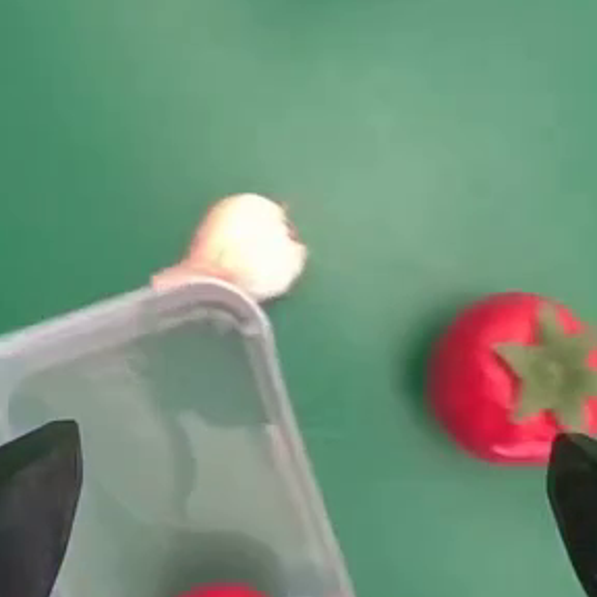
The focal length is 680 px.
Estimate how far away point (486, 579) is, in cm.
30.9
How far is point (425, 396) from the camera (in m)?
0.304
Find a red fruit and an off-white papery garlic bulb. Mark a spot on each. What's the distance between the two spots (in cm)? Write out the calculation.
Red fruit: pixel (521, 384), depth ≈ 23.7 cm
Off-white papery garlic bulb: pixel (245, 251), depth ≈ 26.3 cm
Difference across the image ≈ 11.0 cm
Depth difference = 26.3 - 23.7 = 2.6 cm
Distance = √(difference across the image² + depth difference²) = √(11.0² + 2.6²) = 11.3 cm
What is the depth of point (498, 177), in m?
0.296
